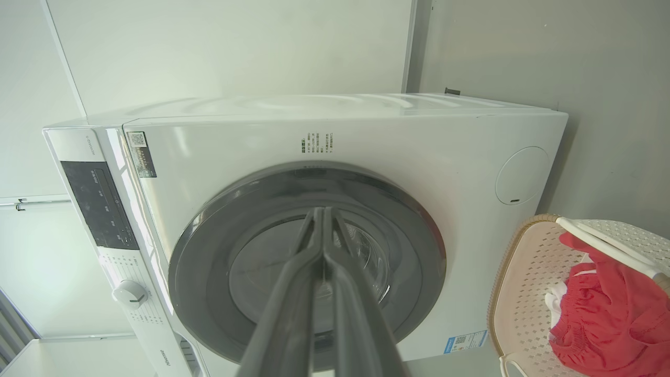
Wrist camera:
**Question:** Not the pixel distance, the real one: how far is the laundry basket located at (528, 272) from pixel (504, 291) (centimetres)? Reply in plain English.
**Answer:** The actual distance between the laundry basket located at (528, 272) and pixel (504, 291) is close to 5.3 cm.

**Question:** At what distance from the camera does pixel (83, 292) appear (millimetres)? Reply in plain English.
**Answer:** Pixel (83, 292) sits 1189 mm from the camera.

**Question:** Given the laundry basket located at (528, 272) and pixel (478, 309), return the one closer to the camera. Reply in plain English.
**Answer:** From the camera's viewpoint, the closer of the laundry basket located at (528, 272) and pixel (478, 309) is the laundry basket located at (528, 272).

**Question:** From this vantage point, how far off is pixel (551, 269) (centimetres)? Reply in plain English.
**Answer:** From the viewpoint of this photo, pixel (551, 269) is 42.8 cm away.

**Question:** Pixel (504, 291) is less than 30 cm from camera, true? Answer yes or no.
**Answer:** no

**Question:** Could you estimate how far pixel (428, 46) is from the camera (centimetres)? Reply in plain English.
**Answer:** The z-distance from the camera to pixel (428, 46) is 93.9 cm.

